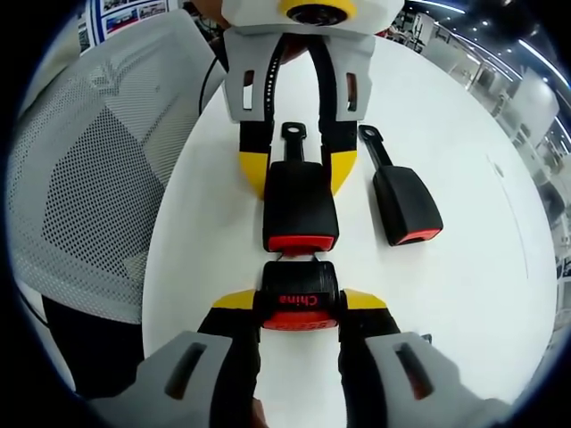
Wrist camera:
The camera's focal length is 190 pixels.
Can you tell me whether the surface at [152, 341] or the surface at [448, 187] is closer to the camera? The surface at [152, 341].
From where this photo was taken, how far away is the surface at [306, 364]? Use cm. 10.2 centimeters.
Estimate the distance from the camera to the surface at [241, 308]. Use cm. 8.4 centimeters.
